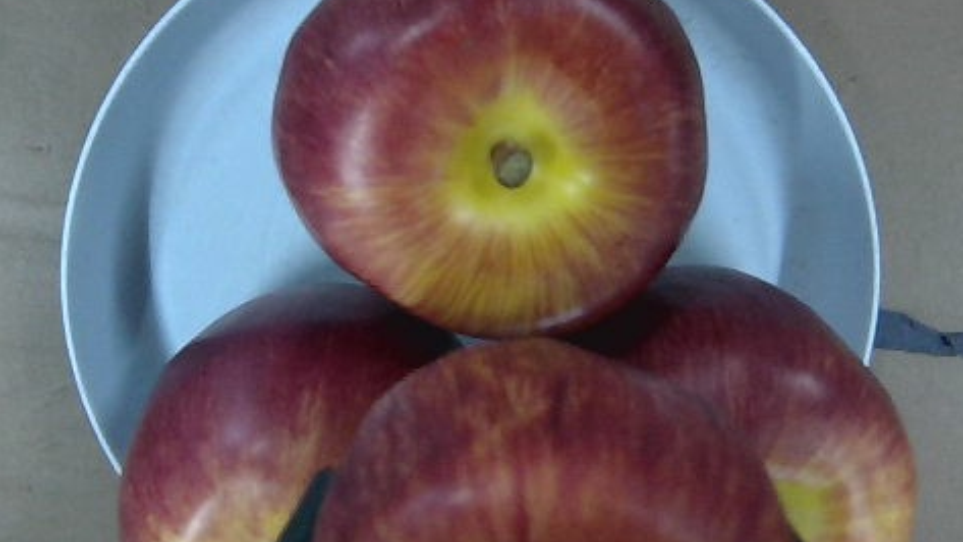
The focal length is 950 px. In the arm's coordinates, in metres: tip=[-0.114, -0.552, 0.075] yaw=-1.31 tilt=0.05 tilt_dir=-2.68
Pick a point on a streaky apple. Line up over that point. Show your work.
Streaky apple: at (489, 113)
Where the gripper would land: (503, 354)
Offset right in the picture ~ -0.006 m
Offset up in the picture ~ 0.068 m
Picture right, in the arm's axes = (cos(yaw), sin(yaw)) = (cos(-1.31), sin(-1.31)) = (0.258, -0.966)
Picture up, in the arm's axes = (-sin(yaw), cos(yaw)) = (0.966, 0.258)
Move = offset right * picture right + offset up * picture up = -0.006 * (0.258, -0.966) + 0.068 * (0.966, 0.258) = (0.064, 0.023) m
New position = tip + move = (-0.114, -0.552) + (0.064, 0.023) = (-0.050, -0.529) m
Length of the move = sqrt(0.064**2 + 0.023**2) = 0.068 m
Lined up to begin with (within 0.02 m)? 0.068 >= 0.02, so no
